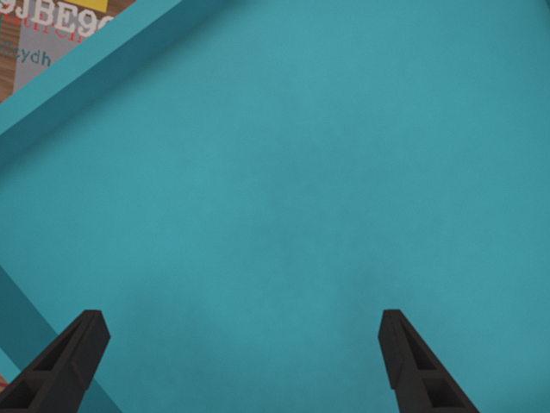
the point at (60, 116) offset from fingertips along pointing direction: 7 cm.
fingertip-to-tray at (314, 205) distance: 6 cm.
the point at (384, 27) L/R of the jaws: Right.
